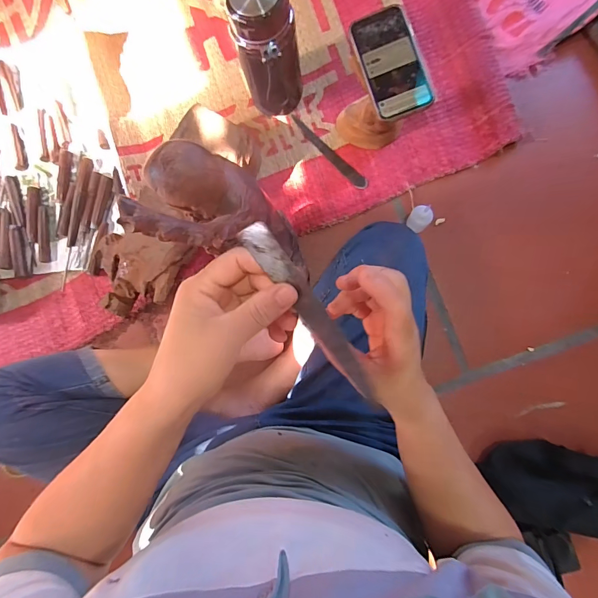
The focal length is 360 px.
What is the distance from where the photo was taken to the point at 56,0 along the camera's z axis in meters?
0.75

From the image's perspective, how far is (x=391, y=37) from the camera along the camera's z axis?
1.632 feet

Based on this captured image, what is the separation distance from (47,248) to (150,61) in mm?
425

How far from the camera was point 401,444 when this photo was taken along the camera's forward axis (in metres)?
0.35

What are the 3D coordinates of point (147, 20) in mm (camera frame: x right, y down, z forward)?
(-306, -558, 735)

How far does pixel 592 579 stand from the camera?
1.900 ft

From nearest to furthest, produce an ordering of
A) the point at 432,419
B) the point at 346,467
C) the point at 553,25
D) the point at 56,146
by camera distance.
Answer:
the point at 432,419
the point at 346,467
the point at 553,25
the point at 56,146

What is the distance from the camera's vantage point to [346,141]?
0.67 m

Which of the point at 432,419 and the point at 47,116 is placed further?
the point at 47,116

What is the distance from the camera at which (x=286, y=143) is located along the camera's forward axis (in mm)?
691

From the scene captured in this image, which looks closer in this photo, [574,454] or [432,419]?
[432,419]

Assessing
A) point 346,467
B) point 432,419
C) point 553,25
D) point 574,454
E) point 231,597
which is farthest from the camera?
point 553,25

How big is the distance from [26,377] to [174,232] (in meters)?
0.39

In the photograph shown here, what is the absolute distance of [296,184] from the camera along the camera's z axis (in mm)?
677

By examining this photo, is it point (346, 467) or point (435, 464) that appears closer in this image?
point (435, 464)

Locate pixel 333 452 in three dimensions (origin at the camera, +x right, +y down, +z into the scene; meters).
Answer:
(0.039, 0.176, 0.407)

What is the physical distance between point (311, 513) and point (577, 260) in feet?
1.99

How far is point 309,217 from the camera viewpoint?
2.192 ft

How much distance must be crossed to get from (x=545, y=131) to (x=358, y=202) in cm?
33.8

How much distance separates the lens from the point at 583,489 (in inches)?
20.98

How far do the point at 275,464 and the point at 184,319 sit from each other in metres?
0.21

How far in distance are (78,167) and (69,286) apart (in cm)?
23.6

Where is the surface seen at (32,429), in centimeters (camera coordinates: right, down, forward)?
(-34.4, 16.9, 45.2)
